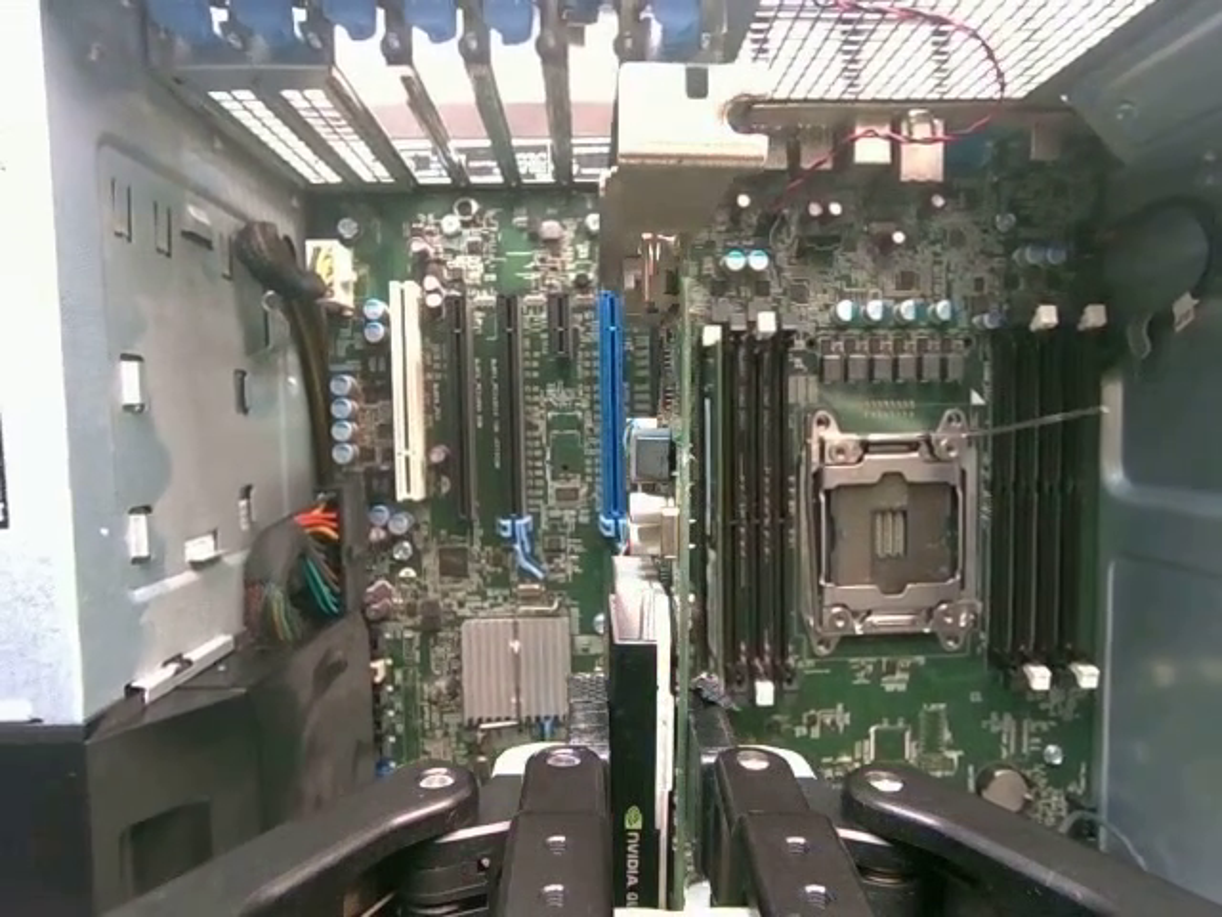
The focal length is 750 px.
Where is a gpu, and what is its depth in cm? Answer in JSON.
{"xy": [640, 726], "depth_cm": 12.3}
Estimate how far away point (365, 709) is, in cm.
28.4
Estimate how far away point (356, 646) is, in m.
0.277
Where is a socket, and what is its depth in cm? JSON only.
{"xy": [890, 524], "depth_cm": 31.5}
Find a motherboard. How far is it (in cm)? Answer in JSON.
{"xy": [552, 384], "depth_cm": 30.9}
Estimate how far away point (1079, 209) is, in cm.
31.2
